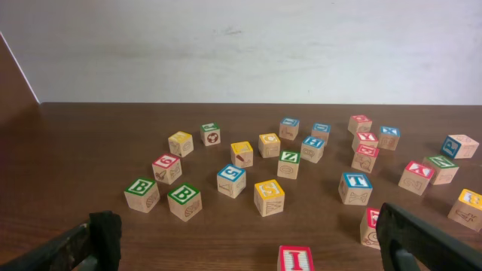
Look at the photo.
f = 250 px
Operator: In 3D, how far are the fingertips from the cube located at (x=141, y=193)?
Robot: 24.6 cm.
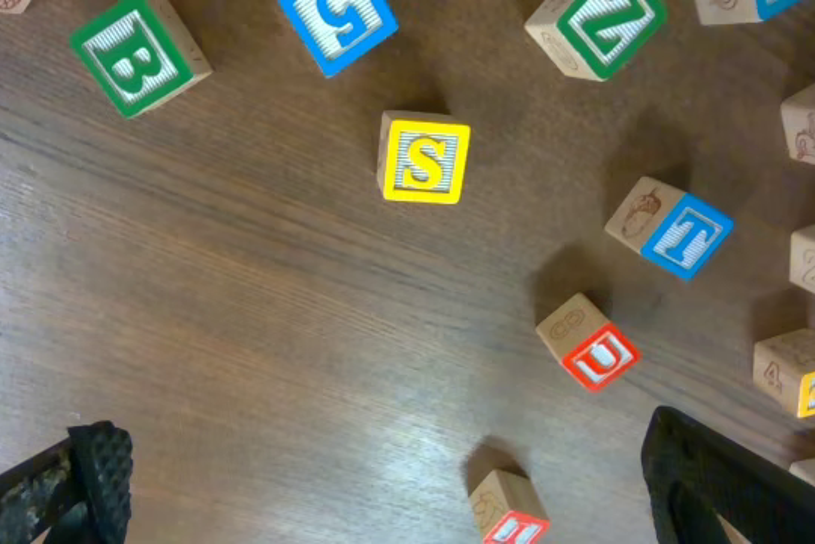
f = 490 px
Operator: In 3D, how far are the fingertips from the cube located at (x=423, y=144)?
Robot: 12.0 cm.
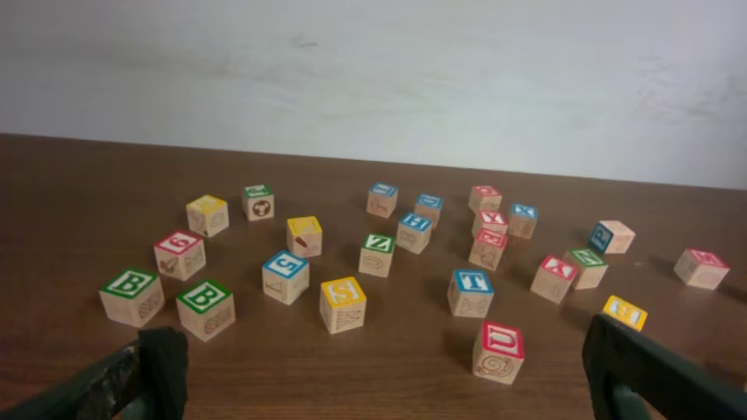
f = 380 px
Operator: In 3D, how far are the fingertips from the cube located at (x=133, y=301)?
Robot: 25.8 cm.
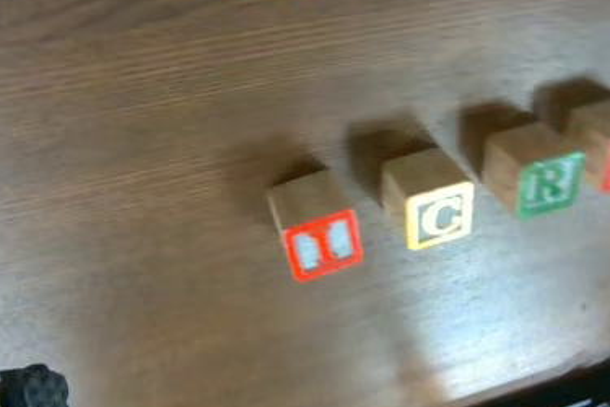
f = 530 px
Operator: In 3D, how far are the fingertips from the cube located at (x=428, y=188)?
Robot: 13.4 cm.
